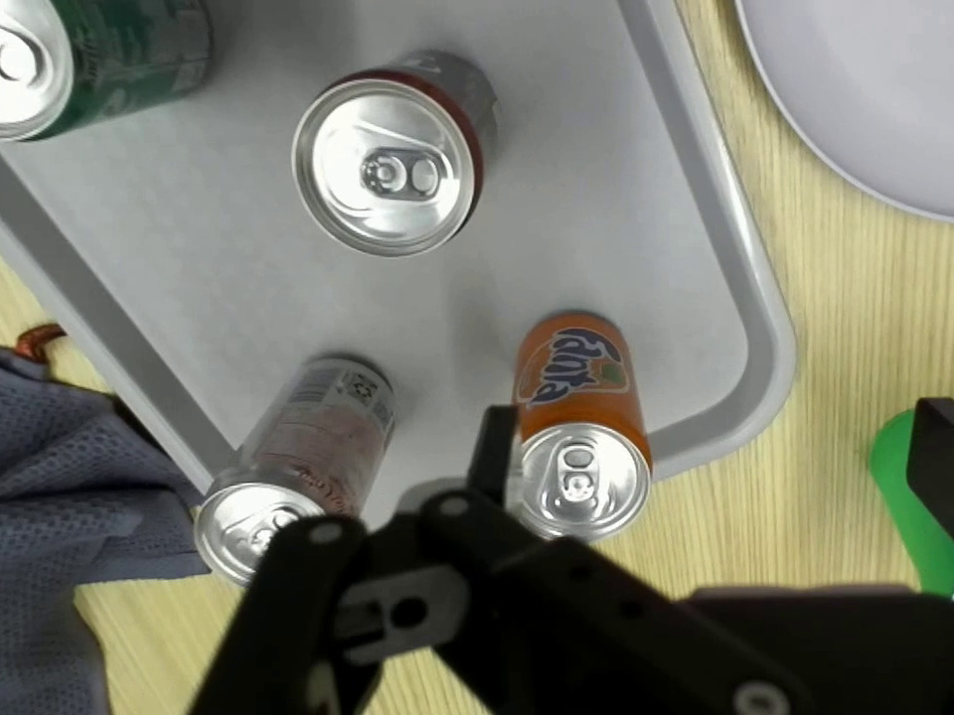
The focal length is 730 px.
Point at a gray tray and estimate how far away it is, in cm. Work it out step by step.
Location: (138, 212)
Edge pixels: (41, 300), (741, 192)
Apparent size = √((741 − 41)² + (300 − 192)²) = 708 px
Physical size ≈ 31.5 cm
Depth = focal length × physical size / apparent size = 730 × 31.5 / 708 = 32.5 cm
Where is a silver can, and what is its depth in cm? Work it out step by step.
Location: (398, 127)
Edge pixels: (371, 69), (434, 247)
Apparent size = √((434 − 371)² + (247 − 69)²) = 189 px
Physical size ≈ 5.2 cm
Depth = focal length × physical size / apparent size = 730 × 5.2 / 189 = 20.1 cm
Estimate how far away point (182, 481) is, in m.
0.373
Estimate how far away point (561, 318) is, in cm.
34.3
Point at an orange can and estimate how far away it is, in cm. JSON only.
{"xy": [584, 478], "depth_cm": 26.4}
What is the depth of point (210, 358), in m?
0.356
